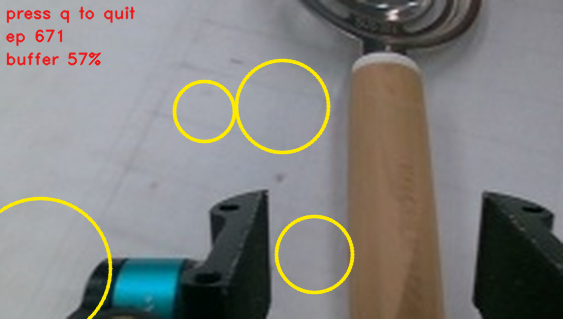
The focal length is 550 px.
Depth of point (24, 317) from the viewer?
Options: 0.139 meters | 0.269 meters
0.139 meters
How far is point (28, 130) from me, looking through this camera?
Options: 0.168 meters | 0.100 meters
0.168 meters
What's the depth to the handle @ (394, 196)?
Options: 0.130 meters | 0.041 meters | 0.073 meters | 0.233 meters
0.130 meters
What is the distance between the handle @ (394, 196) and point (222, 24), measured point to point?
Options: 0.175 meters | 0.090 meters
0.090 meters
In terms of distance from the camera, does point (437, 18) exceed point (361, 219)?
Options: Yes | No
Yes
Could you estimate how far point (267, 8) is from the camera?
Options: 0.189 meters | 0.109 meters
0.189 meters
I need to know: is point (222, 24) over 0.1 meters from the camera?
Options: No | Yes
Yes
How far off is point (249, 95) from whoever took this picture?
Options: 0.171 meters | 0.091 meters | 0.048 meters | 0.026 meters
0.171 meters
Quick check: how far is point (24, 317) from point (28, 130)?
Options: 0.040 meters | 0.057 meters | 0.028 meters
0.057 meters
